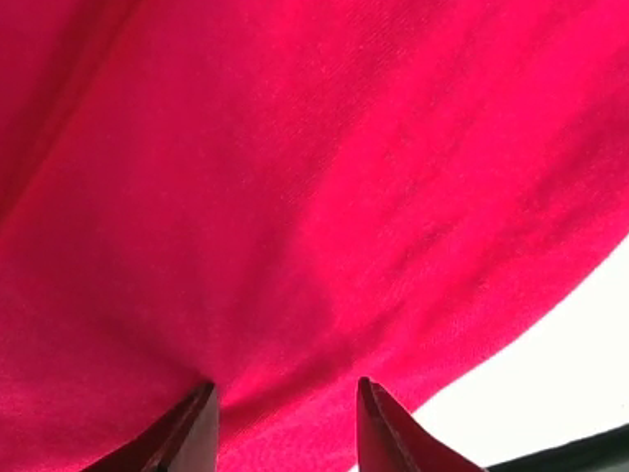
The Euclidean distance from the gripper fingertips to the red cloth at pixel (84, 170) is 3 inches.
